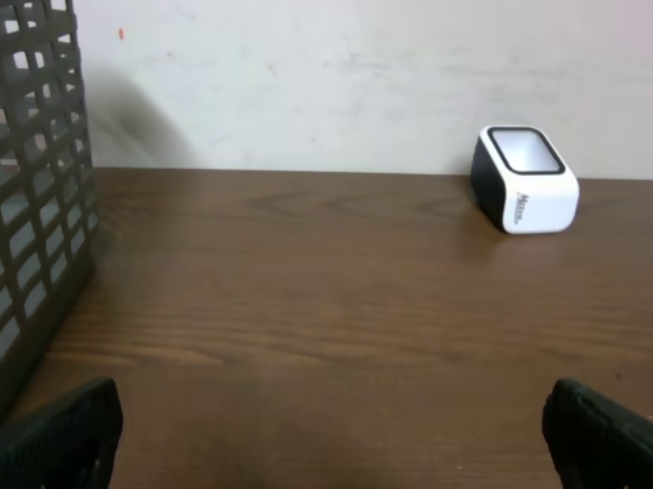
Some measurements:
> Please report the distance between the lens and the scanner at (526, 183). Answer in meters. Round it.
Roughly 0.46 metres
> Which has the larger depth value, the spot at (611, 96) or the spot at (334, 383)?
The spot at (611, 96)
> Tell me if the spot at (521, 392) is farther away than the spot at (498, 71). Reply YES or NO.
NO
> So how far is the scanner at (526, 183) from the spot at (521, 392)? Answer in meters. Round it.
Roughly 0.24 metres
> Work out how far the spot at (326, 465) is from the camera's viewpoint. Answer in meters. Round it.
Roughly 0.26 metres
> which one is more distant the spot at (63, 64) or the spot at (573, 108)
The spot at (573, 108)
